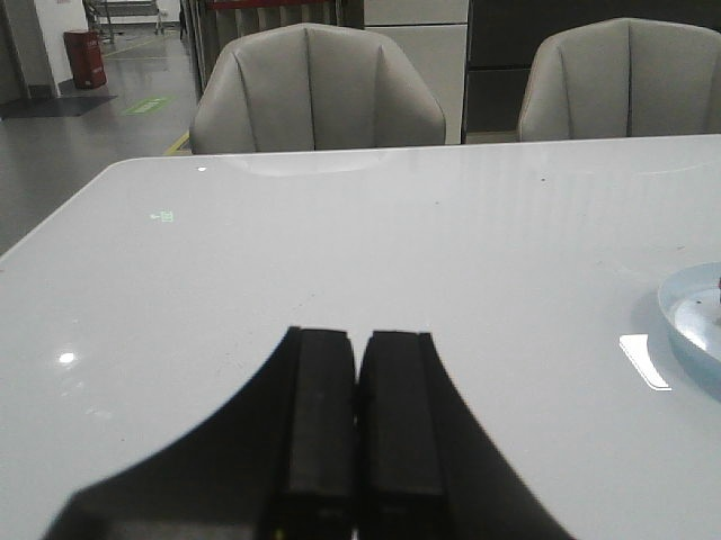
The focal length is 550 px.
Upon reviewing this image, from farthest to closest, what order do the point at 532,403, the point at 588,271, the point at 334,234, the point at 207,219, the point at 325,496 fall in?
the point at 207,219 > the point at 334,234 > the point at 588,271 > the point at 532,403 > the point at 325,496

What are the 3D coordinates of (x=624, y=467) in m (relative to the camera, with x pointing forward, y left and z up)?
(0.310, -0.146, -0.124)

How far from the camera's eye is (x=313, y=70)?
1.142 m

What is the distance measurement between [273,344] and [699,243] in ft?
1.420

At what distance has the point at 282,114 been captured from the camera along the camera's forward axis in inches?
44.18

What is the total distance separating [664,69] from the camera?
3.428 feet

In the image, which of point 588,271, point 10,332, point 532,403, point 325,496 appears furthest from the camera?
point 588,271

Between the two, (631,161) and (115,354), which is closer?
(115,354)

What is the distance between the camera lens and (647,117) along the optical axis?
1.060 metres

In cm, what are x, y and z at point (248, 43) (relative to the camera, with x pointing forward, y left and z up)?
(110.7, 22.6, 40.3)

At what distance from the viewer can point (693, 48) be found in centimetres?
103.0

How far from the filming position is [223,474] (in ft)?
0.224

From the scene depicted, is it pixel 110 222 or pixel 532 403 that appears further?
pixel 110 222

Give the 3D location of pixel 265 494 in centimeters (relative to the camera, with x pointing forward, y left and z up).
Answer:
(6.5, 1.1, -2.9)

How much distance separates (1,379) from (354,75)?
88.5 centimetres

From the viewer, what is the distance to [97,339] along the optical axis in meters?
0.440

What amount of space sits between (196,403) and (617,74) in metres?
1.010

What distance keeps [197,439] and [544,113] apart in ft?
3.367

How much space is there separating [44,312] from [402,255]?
326 millimetres

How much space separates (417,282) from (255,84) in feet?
2.425

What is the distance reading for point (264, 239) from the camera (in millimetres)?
600

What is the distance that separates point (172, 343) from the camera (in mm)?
432

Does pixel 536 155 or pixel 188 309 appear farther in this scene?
pixel 536 155
